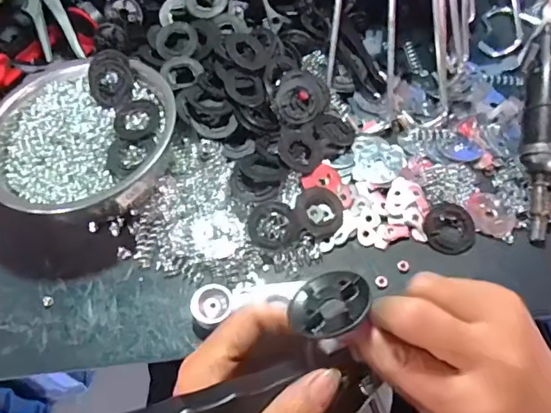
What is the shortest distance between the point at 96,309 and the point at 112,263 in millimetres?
48

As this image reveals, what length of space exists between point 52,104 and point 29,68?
7.9 cm

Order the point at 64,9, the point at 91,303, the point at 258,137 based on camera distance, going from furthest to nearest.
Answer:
the point at 64,9 > the point at 258,137 > the point at 91,303

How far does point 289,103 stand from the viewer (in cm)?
52.9

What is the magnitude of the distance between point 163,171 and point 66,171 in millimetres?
94

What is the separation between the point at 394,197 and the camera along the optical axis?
484mm

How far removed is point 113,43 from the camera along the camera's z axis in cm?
55.3

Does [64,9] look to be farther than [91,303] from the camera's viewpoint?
Yes

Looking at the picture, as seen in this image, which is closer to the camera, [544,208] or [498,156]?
[544,208]

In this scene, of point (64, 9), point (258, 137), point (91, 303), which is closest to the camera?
point (91, 303)

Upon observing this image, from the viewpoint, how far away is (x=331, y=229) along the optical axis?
46.5 centimetres

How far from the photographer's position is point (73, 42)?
0.588 m

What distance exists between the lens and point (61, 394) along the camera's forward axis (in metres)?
0.918

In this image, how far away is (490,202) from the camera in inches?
19.05

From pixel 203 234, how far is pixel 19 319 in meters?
0.181

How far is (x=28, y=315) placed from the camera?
435mm

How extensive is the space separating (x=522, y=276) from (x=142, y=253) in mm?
359

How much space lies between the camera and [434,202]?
484mm

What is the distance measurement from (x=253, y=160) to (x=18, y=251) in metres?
0.248

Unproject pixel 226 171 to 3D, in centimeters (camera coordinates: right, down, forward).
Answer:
(-5.0, -3.5, 48.6)

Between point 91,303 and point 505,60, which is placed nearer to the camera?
point 91,303

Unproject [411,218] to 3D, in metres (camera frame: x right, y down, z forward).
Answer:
(0.133, 0.012, 0.472)

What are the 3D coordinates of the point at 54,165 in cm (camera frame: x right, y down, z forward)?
(-22.0, -4.1, 47.3)
